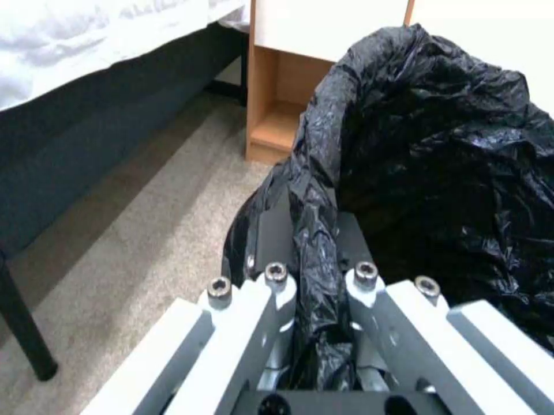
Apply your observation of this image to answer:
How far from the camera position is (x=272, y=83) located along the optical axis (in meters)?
1.022

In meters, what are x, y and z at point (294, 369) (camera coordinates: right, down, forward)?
(0.006, 0.039, 0.091)

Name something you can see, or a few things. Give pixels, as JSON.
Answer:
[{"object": "bag", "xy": [427, 161]}]

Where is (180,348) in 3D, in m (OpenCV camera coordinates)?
(-0.025, 0.027, 0.073)

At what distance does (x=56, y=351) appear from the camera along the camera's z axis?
474 millimetres

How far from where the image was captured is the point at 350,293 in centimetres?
9.2

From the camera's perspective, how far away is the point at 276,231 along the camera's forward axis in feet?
0.371

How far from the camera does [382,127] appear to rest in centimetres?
17.3

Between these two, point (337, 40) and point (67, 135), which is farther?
point (337, 40)

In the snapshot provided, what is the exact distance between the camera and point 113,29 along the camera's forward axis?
373mm

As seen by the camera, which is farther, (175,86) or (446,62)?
(175,86)

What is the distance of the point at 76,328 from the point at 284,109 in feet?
2.656

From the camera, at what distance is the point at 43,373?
43.8cm

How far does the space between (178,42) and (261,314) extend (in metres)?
0.635

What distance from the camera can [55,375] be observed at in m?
0.450

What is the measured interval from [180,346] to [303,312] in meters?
0.039

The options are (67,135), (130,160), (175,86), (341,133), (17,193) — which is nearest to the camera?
(341,133)

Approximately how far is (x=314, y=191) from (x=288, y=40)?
27.67 inches
